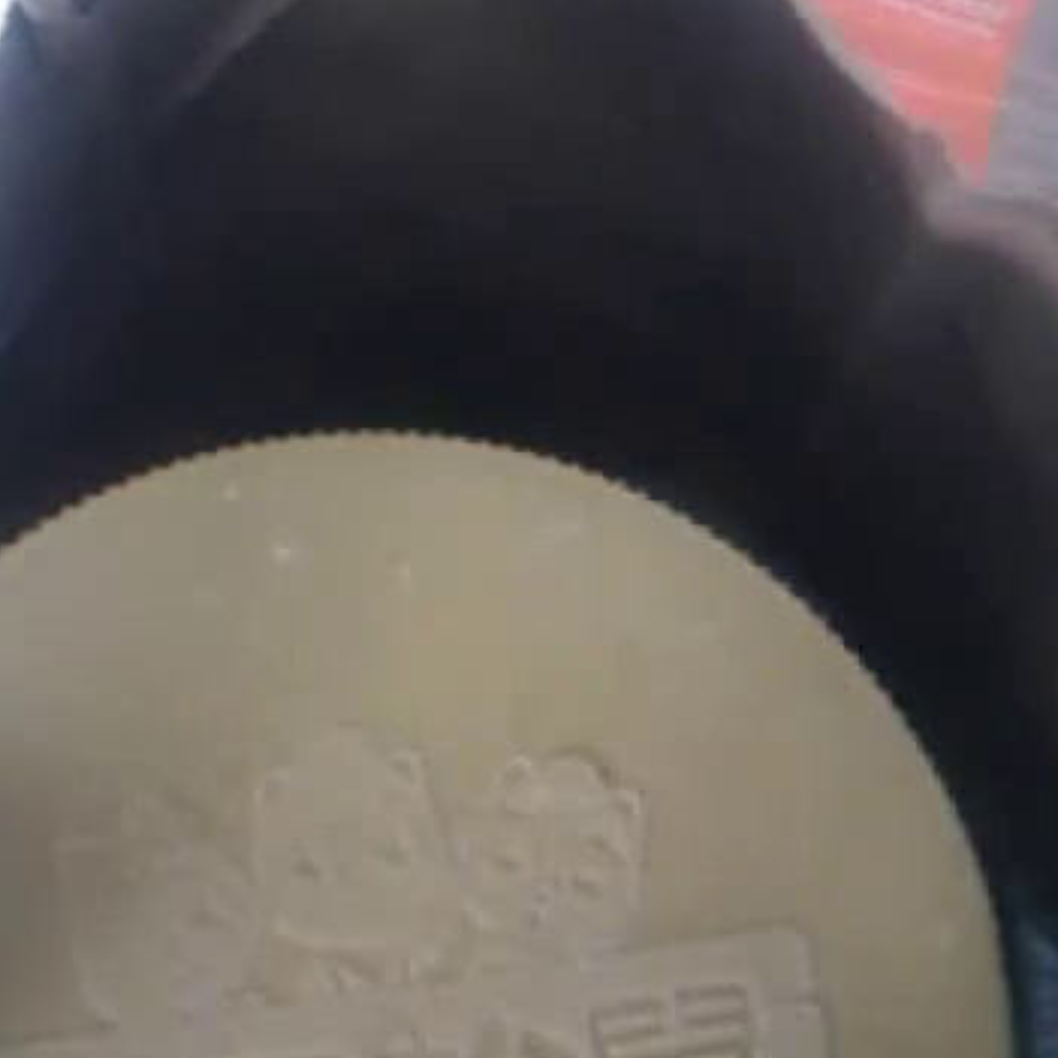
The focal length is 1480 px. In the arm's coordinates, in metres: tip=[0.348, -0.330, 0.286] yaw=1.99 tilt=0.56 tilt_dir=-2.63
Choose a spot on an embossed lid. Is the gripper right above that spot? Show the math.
Embossed lid: pixel (363, 944)
Where the gripper would land: (379, 974)
Gap right in the image: about -0.001 m
Gap up in the image: about 0.003 m
Image right, in the arm's axes = (cos(yaw), sin(yaw)) = (cos(1.99), sin(1.99)) = (-0.407, 0.913)
Image up, in the arm's axes = (-sin(yaw), cos(yaw)) = (-0.913, -0.407)
Move = gap right * image right + gap up * image up = -0.001 * (-0.407, 0.913) + 0.003 * (-0.913, -0.407) = (-0.002, -0.002) m
New position = tip + move = (0.348, -0.330) + (-0.002, -0.002) = (0.346, -0.332) m
Distance to move = sqrt((-0.002)^2 + (-0.002)^2) = 0.003 m
Lined up (within 0.02 m)? 0.003 < 0.02, so yes
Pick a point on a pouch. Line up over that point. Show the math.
Pouch: pixel (932, 16)
Where the gripper would land: (379, 974)
Gap right in the image: about 0.138 m
Gap up in the image: about 0.234 m
Image right, in the arm's axes = (cos(yaw), sin(yaw)) = (cos(1.99), sin(1.99)) = (-0.407, 0.913)
Image up, in the arm's axes = (-sin(yaw), cos(yaw)) = (-0.913, -0.407)
Move = gap right * image right + gap up * image up = 0.138 * (-0.407, 0.913) + 0.234 * (-0.913, -0.407) = (-0.270, 0.031) m
New position = tip + move = (0.348, -0.330) + (-0.270, 0.031) = (0.078, -0.299) m
Distance to move = sqrt((-0.270)^2 + 0.031^2) = 0.272 m
Lined up before the move (within 0.02 m)? 0.272 >= 0.02, so no
